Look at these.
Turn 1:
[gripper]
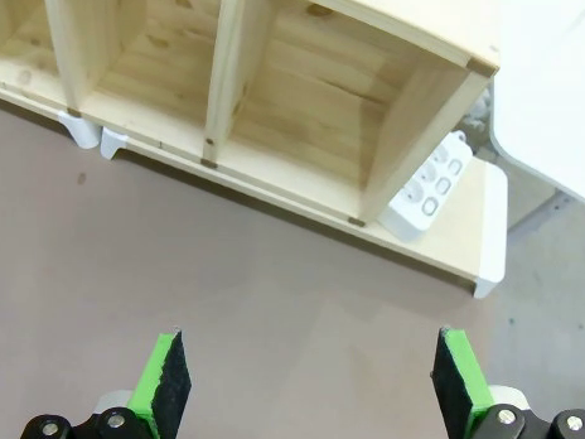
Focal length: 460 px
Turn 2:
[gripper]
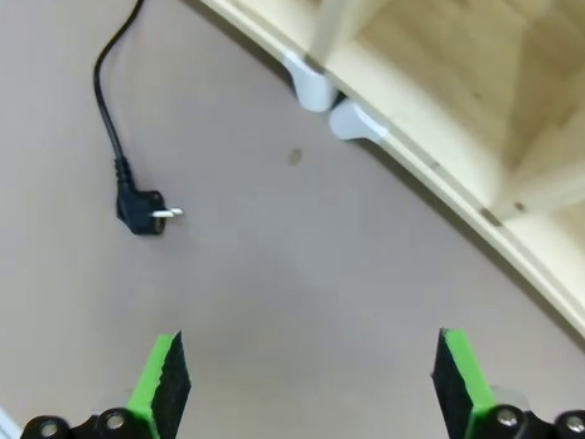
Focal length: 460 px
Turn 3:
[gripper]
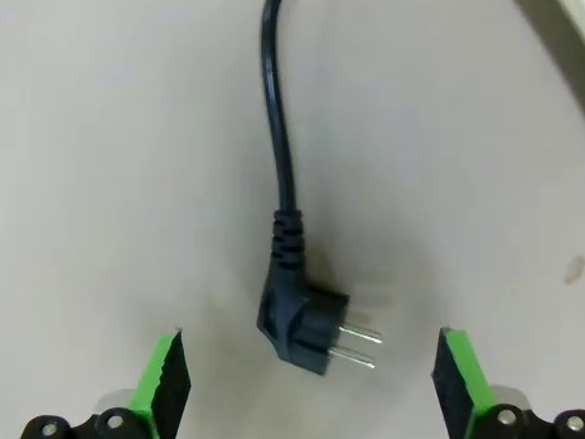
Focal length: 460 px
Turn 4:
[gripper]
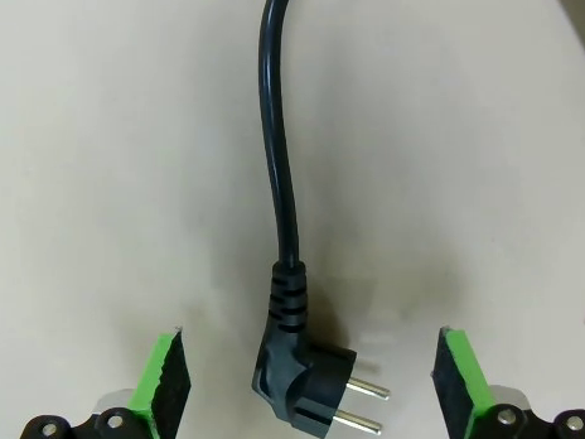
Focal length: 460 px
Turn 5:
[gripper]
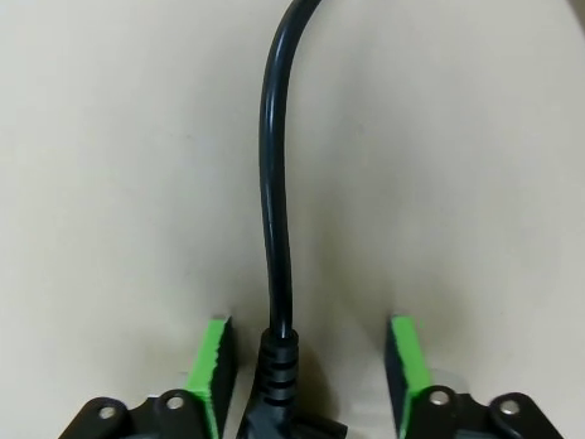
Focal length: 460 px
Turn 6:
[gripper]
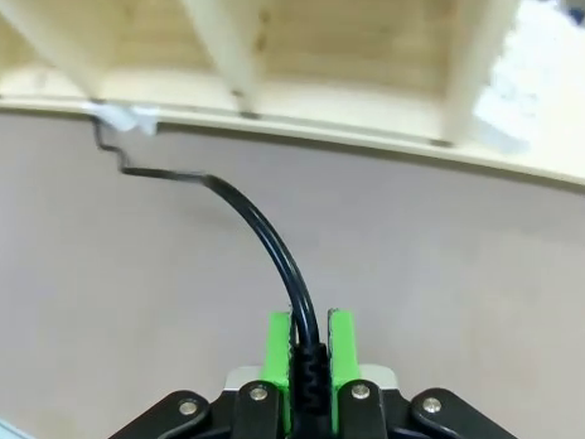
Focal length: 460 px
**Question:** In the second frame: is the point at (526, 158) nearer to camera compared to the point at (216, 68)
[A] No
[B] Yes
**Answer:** [B] Yes

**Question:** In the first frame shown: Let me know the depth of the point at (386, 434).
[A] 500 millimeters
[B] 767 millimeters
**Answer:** [A] 500 millimeters

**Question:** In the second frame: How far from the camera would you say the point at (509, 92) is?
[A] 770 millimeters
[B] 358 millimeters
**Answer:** [B] 358 millimeters

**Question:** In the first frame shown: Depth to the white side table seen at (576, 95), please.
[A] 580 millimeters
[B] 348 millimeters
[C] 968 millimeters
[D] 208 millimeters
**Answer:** [C] 968 millimeters

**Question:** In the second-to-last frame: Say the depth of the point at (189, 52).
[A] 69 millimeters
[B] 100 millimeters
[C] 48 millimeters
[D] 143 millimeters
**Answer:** [D] 143 millimeters

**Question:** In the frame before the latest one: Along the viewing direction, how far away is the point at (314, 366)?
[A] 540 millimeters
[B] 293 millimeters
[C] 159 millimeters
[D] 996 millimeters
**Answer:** [C] 159 millimeters

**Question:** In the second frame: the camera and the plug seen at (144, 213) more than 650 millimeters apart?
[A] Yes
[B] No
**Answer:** [B] No

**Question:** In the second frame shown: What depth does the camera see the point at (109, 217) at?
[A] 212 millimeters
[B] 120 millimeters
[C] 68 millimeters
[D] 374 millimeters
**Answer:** [D] 374 millimeters

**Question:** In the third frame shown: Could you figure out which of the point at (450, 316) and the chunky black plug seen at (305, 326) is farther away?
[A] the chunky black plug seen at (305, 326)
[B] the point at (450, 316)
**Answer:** [B] the point at (450, 316)

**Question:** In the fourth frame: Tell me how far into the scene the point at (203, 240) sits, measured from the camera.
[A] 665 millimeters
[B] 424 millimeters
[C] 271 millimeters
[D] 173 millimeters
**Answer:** [D] 173 millimeters

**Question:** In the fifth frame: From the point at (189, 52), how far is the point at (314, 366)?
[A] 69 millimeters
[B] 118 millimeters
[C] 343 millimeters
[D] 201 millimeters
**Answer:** [B] 118 millimeters

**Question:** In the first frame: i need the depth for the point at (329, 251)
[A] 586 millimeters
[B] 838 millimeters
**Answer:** [A] 586 millimeters

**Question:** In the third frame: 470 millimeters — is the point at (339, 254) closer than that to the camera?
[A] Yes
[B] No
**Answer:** [A] Yes

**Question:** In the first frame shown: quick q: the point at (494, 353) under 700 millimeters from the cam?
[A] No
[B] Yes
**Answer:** [A] No

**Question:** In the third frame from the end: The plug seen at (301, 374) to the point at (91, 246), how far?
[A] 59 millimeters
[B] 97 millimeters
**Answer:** [B] 97 millimeters

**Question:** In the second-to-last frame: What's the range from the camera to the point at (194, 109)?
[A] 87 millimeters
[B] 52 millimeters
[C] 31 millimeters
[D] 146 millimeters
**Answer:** [D] 146 millimeters

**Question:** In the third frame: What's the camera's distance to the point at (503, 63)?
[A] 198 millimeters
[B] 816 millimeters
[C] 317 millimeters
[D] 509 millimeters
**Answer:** [A] 198 millimeters

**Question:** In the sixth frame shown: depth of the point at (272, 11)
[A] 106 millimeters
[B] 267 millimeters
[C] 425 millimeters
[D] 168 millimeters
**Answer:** [C] 425 millimeters

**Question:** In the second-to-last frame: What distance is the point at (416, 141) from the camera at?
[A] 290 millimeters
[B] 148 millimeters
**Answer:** [B] 148 millimeters

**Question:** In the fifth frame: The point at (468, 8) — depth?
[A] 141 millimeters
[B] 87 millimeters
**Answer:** [A] 141 millimeters

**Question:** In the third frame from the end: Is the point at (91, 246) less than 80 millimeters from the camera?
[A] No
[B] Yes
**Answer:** [A] No

